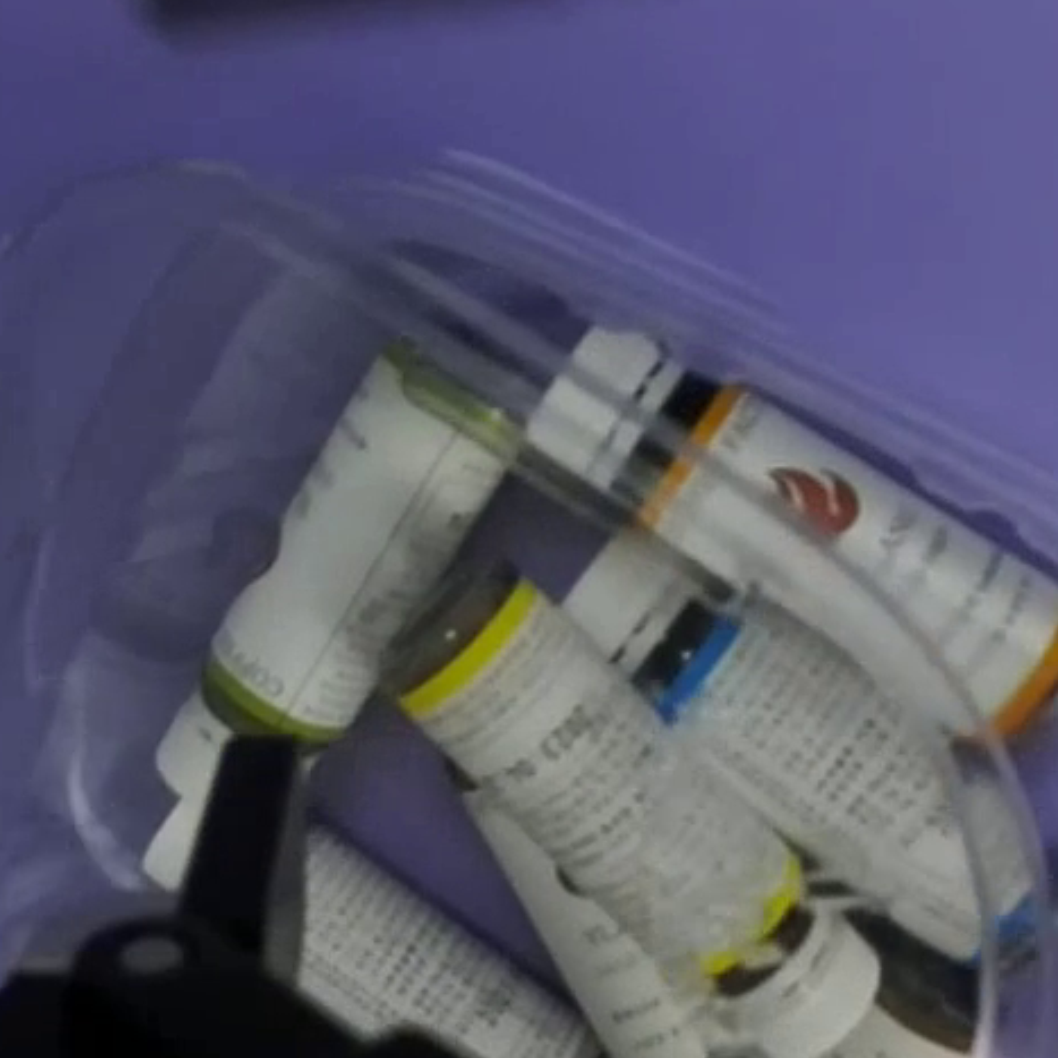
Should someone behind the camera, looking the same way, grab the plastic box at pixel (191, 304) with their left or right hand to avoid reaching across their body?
left

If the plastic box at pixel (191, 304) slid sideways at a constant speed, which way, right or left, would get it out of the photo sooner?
left

